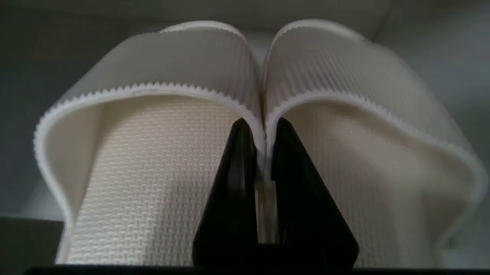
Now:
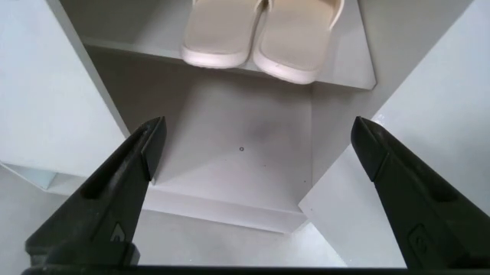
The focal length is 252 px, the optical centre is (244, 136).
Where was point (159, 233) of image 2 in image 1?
out of view
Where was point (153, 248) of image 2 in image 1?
out of view
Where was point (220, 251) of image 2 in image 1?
out of view
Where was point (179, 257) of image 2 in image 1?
out of view
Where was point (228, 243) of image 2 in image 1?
out of view
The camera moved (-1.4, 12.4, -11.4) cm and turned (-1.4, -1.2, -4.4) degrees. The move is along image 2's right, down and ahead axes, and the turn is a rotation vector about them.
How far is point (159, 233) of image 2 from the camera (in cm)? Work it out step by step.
In image 1: out of view, so can't triangulate
Depth ≈ 51.0 cm
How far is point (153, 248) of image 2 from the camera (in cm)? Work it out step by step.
In image 1: out of view, so can't triangulate
Depth ≈ 50.5 cm
